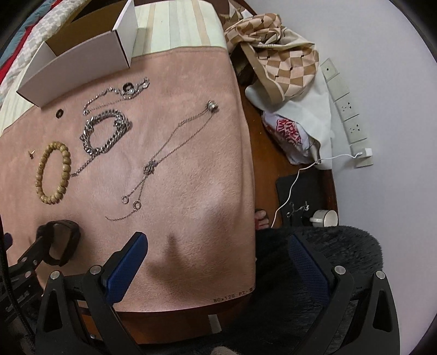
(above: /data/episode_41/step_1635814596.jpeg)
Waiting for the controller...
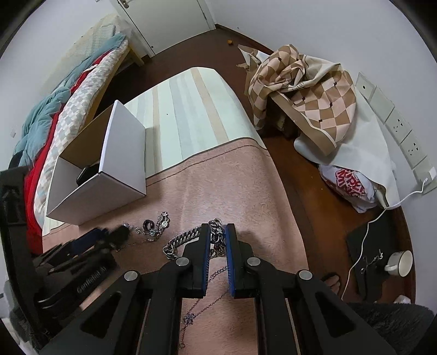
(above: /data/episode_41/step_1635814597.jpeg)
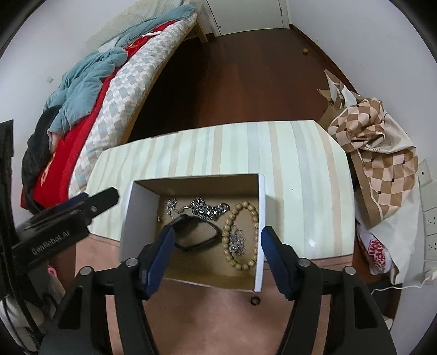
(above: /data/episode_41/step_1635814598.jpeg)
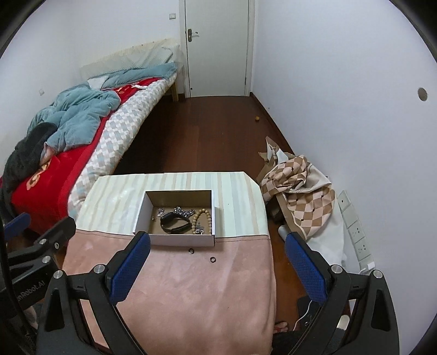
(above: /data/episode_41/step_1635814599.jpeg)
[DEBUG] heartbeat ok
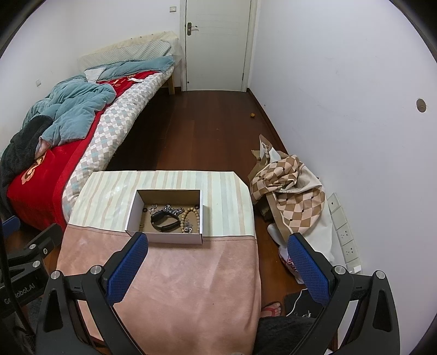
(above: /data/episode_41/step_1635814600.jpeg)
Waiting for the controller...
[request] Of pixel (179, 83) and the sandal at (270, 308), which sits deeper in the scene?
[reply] pixel (179, 83)
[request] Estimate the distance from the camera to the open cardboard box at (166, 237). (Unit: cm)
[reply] 36.1 centimeters
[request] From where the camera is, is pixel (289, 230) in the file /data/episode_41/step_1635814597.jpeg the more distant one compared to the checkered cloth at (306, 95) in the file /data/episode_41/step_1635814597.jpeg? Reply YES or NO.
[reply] NO
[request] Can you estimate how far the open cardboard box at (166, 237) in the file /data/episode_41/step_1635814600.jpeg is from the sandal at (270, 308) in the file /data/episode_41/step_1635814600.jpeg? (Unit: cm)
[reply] 65.3 centimeters
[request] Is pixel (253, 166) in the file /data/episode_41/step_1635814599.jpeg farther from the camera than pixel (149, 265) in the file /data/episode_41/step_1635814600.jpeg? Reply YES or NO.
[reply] YES
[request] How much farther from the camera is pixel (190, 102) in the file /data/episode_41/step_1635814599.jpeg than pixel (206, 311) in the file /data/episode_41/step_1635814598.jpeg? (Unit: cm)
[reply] 185.2 centimeters
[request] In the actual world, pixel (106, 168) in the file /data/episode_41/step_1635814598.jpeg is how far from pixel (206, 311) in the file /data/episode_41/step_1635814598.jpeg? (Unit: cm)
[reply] 39.6 centimeters
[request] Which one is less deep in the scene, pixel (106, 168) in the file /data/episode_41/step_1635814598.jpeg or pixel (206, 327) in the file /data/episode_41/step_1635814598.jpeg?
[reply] pixel (206, 327) in the file /data/episode_41/step_1635814598.jpeg
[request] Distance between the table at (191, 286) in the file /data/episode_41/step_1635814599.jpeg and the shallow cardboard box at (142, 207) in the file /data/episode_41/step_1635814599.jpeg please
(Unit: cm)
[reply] 22.0 centimeters
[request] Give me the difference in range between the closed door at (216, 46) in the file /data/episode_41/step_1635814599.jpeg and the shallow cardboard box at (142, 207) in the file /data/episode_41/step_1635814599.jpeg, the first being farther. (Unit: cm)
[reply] 124.4 centimeters
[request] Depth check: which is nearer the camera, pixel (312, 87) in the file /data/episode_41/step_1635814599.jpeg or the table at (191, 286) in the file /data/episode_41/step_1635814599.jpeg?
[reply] the table at (191, 286) in the file /data/episode_41/step_1635814599.jpeg
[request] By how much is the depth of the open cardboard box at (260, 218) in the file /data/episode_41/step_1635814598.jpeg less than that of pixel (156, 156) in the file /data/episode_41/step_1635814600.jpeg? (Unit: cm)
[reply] 108.0 centimeters
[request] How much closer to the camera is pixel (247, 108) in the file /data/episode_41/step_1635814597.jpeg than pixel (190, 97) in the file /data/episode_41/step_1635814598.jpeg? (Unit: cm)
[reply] 27.3 centimeters
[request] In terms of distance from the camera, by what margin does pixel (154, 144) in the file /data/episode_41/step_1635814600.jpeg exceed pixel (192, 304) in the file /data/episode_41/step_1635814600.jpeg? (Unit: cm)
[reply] 101.7 centimeters
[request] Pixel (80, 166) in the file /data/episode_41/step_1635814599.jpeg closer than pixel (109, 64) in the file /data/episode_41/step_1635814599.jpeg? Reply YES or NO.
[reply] YES
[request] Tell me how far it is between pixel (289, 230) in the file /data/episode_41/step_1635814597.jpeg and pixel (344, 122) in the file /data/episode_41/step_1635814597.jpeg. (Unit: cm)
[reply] 43.2 centimeters
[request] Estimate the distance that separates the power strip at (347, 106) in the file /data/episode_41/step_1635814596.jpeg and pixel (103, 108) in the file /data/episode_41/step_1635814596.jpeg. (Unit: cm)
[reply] 70.4 centimeters
